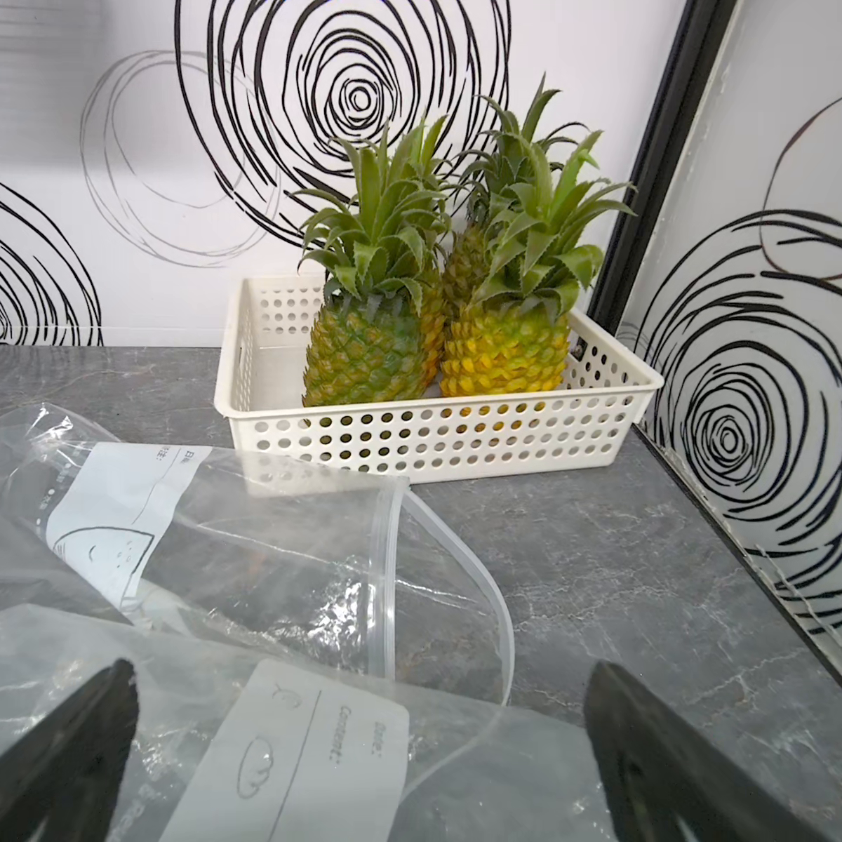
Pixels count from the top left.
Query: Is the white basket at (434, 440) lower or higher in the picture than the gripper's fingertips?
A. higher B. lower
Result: A
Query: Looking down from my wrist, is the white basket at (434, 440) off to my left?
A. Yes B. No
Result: B
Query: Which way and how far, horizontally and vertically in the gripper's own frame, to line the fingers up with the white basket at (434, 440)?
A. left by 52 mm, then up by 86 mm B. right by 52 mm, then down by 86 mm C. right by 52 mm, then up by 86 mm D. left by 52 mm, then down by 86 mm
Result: B
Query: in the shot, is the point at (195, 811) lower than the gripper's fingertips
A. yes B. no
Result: A
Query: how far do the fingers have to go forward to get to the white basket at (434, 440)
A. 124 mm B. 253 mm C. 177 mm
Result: B
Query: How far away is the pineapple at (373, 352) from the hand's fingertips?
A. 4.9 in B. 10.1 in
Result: B
